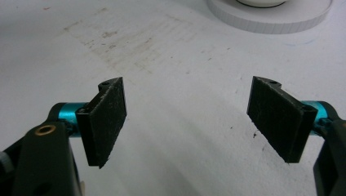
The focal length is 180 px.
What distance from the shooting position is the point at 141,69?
0.202m

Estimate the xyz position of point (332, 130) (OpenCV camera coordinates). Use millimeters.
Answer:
(61, 12, 67)

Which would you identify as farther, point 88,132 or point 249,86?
point 249,86

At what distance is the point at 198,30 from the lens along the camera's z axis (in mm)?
240

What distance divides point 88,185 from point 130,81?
104mm

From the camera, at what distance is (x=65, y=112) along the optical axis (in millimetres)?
80

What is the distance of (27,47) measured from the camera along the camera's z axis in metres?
0.248

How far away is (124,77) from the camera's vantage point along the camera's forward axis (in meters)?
0.198

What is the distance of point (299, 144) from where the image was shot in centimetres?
7.5

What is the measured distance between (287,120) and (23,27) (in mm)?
376

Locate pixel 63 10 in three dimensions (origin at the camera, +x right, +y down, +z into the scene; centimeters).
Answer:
(-18.9, -14.9, 30.3)

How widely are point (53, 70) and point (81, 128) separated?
0.184m

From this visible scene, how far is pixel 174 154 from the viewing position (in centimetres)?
14.3

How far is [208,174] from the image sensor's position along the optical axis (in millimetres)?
132

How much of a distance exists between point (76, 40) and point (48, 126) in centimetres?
21.9

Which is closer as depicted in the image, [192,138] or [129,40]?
[192,138]

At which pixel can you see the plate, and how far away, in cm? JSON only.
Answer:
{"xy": [269, 18], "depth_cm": 22.0}

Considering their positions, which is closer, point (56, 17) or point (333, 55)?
point (333, 55)
